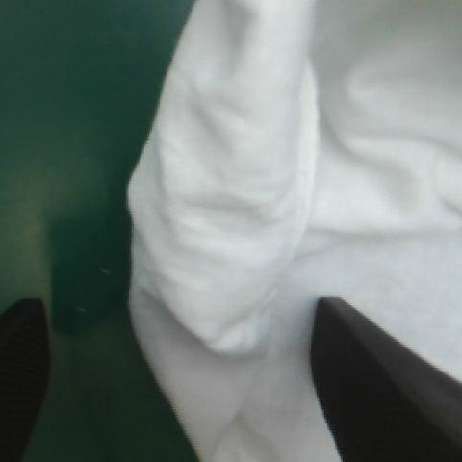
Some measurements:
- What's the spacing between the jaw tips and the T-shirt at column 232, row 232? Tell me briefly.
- That's about 4.5 cm.
